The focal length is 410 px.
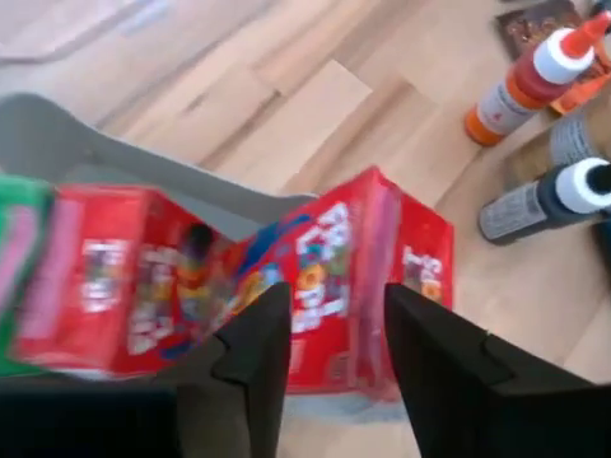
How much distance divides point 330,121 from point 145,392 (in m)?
0.295

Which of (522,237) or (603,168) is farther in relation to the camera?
(522,237)

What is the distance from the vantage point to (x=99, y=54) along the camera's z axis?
0.306 metres

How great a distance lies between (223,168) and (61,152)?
10.6 centimetres

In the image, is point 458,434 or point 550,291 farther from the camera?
point 550,291

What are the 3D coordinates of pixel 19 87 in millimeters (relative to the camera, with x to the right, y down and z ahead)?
(-207, -103, 295)

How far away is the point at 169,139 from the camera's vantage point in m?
0.297

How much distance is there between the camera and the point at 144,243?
0.158 meters

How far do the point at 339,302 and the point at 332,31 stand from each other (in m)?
0.277

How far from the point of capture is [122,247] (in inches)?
6.06

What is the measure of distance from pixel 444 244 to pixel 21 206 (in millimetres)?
158

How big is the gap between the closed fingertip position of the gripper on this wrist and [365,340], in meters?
0.012

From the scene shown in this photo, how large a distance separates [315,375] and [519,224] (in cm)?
20.4

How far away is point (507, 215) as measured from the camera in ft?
0.892

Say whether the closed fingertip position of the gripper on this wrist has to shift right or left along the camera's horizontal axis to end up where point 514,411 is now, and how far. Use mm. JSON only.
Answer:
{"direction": "right", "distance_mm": 17}

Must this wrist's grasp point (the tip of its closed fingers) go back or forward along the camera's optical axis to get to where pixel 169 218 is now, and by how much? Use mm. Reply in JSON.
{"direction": "forward", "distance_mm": 62}

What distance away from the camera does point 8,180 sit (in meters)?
0.155

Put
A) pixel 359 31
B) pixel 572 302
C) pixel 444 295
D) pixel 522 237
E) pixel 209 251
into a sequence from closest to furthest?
pixel 444 295
pixel 209 251
pixel 522 237
pixel 572 302
pixel 359 31

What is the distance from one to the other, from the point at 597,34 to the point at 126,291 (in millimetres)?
262

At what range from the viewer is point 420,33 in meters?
0.337

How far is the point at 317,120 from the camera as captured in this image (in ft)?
1.021

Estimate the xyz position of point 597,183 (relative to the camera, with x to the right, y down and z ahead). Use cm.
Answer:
(14.9, -2.3, 21.0)

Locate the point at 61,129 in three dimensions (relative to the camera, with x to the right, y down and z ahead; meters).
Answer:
(-0.156, -0.064, 0.262)

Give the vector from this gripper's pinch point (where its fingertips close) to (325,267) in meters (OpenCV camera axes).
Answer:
(-0.003, -0.008, 0.020)

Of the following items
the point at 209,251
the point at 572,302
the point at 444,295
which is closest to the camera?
the point at 444,295

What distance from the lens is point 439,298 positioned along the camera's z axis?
0.139m

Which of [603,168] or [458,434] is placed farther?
[603,168]
